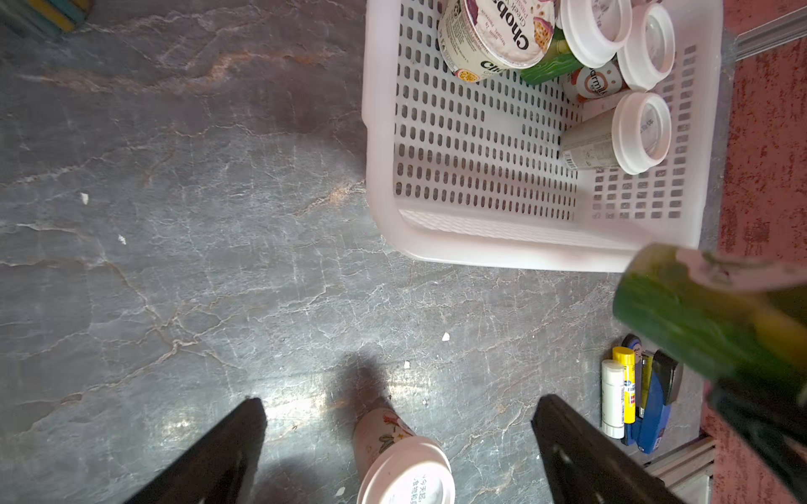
The separation between the fingertips and the yellow glue stick at column 623, row 354 measures 43.9 cm.
